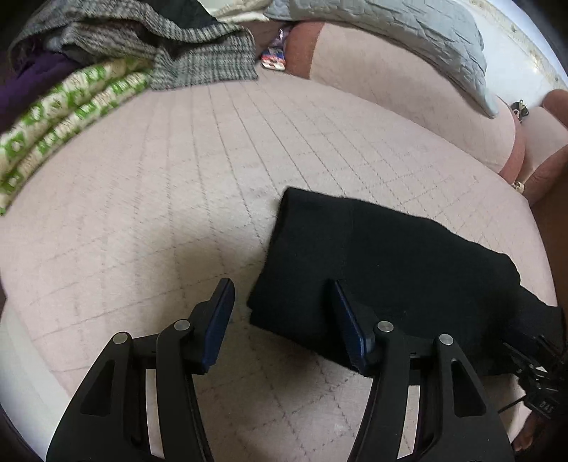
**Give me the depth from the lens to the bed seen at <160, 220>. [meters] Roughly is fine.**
0.17

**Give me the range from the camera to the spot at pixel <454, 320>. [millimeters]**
121

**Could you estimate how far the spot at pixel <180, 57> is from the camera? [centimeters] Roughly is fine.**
34

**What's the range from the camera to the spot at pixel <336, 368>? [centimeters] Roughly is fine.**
12

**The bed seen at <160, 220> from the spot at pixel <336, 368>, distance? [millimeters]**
176

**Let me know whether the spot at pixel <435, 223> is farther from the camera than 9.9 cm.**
Yes

